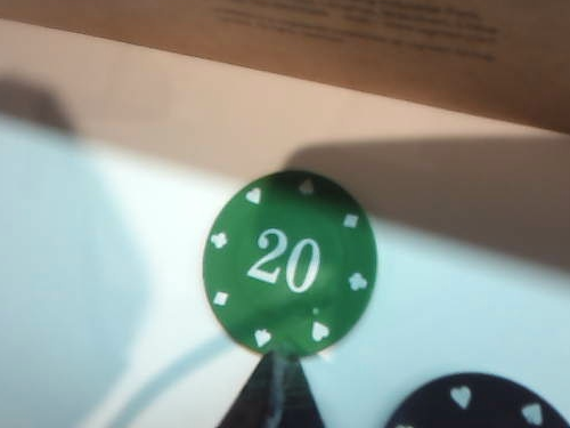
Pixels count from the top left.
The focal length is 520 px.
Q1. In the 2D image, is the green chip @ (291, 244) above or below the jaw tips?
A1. above

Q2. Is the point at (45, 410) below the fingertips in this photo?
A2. yes

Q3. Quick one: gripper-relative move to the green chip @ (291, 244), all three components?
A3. right by 0 mm; up by 7 mm; forward by 22 mm

